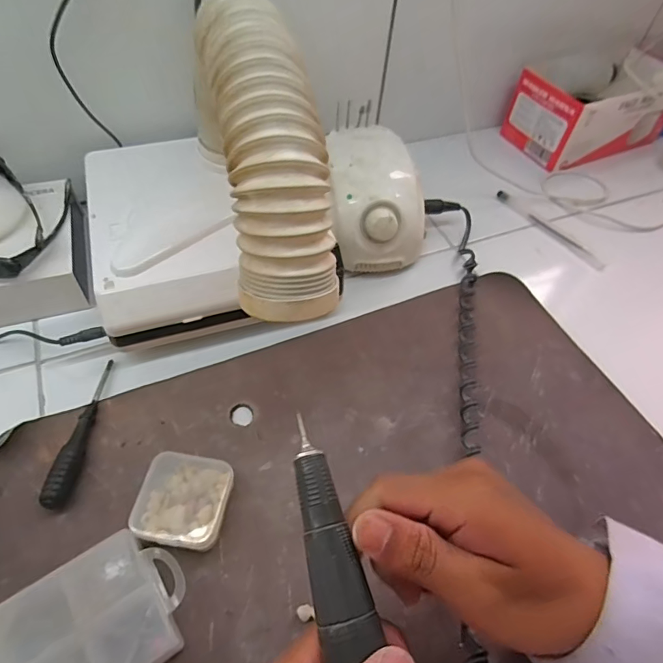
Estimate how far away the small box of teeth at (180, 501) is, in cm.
30.4
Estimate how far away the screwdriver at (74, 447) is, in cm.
33.2
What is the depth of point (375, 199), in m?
0.419
